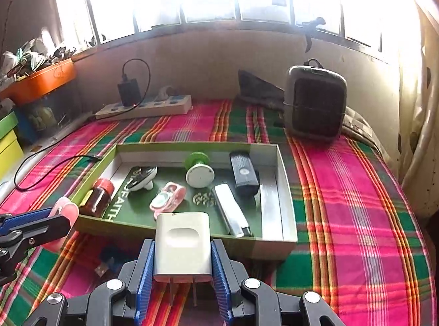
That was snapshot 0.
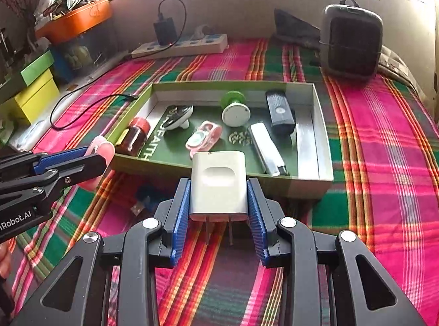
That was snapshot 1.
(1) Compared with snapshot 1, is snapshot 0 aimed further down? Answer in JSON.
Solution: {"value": "no"}
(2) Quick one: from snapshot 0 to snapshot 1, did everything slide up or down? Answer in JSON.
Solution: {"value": "up"}
